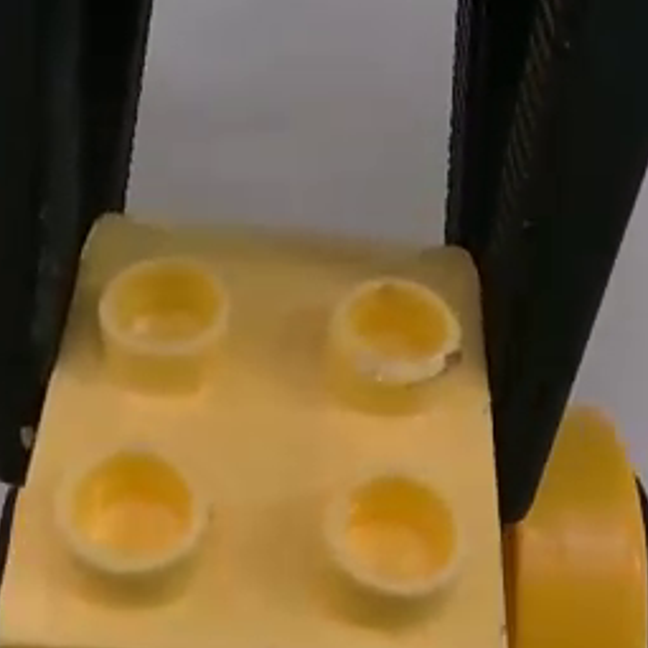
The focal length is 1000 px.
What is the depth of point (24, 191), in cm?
7.0
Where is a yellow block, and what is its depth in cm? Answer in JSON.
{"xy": [257, 562], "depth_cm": 6.6}
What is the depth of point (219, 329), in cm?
7.0
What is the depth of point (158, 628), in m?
0.06
